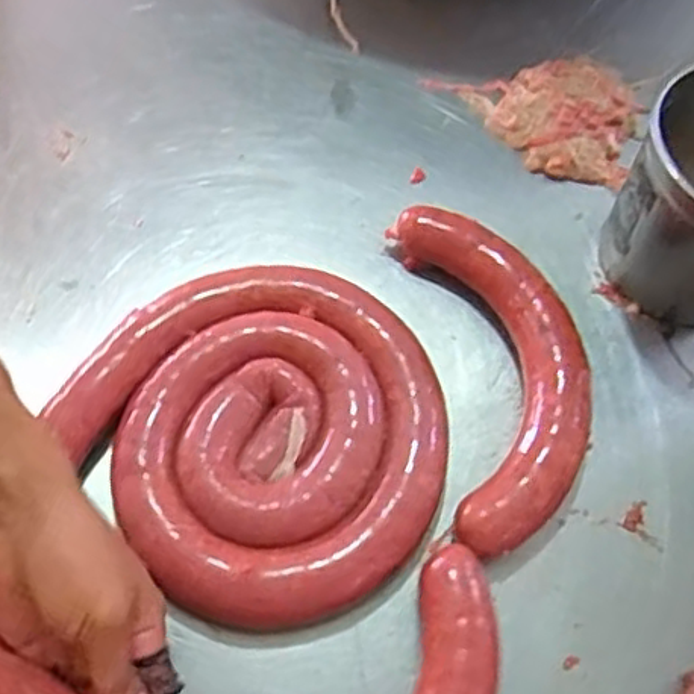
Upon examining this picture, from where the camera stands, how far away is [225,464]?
512 mm

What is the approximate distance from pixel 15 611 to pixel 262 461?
15.9 centimetres

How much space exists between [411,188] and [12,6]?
0.369 metres

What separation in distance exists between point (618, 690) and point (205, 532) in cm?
24.6

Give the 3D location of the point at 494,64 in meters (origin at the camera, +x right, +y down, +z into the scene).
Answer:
(0.124, -0.239, 0.720)

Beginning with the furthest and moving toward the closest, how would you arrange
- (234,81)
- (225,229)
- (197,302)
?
(234,81), (225,229), (197,302)

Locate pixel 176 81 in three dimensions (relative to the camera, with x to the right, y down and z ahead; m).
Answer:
(-0.141, -0.220, 0.692)

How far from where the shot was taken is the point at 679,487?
0.560 m

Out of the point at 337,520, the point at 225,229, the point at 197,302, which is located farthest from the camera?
the point at 225,229

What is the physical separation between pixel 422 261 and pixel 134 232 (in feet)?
0.682

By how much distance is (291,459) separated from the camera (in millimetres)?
519

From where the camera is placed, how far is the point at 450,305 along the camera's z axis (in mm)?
609

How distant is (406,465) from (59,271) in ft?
0.919

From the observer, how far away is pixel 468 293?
60.5 centimetres

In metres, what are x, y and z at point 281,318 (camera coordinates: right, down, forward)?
(-0.043, -0.019, 0.558)

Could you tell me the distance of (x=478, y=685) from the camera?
461mm

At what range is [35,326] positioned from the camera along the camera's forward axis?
1.908ft

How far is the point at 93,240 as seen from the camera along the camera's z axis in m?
0.609

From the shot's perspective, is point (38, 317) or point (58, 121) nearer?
point (38, 317)

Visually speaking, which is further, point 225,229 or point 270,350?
point 225,229

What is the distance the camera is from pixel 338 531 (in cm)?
49.9

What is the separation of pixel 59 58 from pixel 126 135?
99mm

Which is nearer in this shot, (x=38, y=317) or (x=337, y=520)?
(x=337, y=520)
